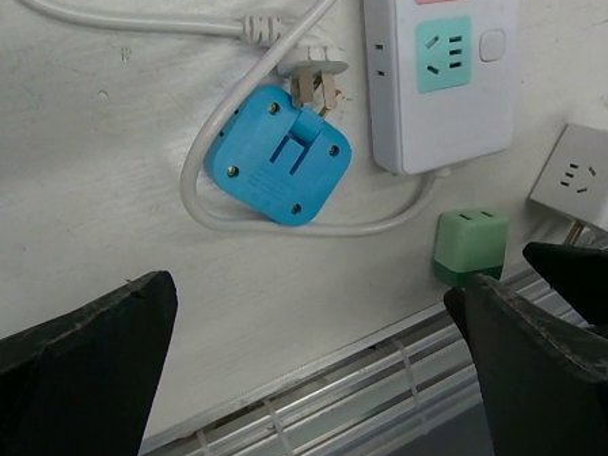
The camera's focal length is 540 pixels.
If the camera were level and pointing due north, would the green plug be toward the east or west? east
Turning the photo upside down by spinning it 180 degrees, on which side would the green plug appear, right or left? left
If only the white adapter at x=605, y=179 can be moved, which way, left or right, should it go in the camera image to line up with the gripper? left
